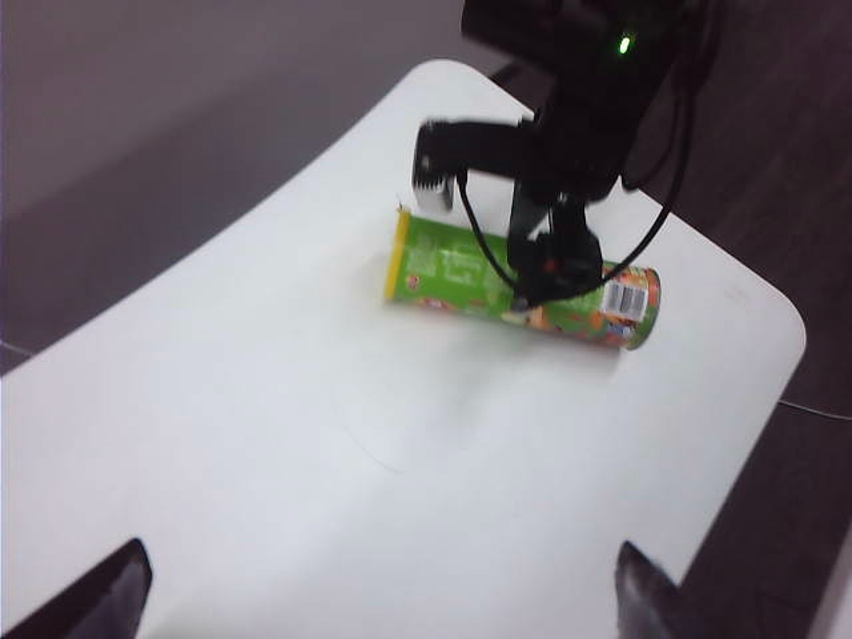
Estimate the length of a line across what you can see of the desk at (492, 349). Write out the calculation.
True size ≈ 61.4 cm
Endpoints: (47, 349), (803, 349)
Size in the image = 803 − 47 = 756 px
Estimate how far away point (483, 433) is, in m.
0.455
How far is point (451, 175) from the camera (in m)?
0.373
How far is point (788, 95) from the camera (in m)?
1.791
